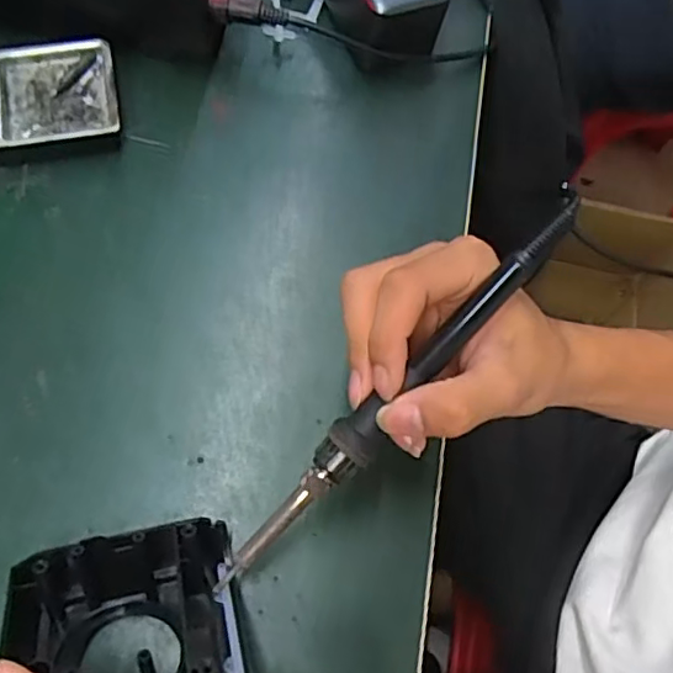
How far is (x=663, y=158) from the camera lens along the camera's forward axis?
1.336 meters

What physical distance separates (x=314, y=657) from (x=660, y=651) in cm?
21.1

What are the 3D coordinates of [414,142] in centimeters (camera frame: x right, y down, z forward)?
(4.8, -11.9, 42.2)

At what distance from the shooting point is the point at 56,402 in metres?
0.342

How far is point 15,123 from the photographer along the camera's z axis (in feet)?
1.279

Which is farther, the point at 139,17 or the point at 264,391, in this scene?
the point at 139,17

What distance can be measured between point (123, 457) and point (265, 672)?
117mm

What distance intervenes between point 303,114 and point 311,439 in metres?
0.200

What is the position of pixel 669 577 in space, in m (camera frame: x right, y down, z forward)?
(0.198, 0.143, 0.417)

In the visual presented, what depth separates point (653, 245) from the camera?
814mm

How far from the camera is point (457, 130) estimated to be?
0.428 m

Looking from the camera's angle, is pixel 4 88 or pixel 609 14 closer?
pixel 4 88

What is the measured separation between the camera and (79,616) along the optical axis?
0.298 m

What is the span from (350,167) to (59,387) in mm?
205

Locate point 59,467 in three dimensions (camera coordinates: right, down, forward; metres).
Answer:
(-0.132, 0.063, 0.331)

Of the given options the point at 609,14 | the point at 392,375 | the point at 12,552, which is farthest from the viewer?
the point at 609,14

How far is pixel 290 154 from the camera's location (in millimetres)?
409

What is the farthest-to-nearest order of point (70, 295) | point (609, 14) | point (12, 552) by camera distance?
point (609, 14), point (70, 295), point (12, 552)

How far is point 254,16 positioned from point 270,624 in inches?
13.02

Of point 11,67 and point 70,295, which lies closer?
point 70,295

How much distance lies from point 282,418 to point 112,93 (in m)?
0.212

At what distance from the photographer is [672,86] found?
0.734 meters

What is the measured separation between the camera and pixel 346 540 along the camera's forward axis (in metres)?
0.331
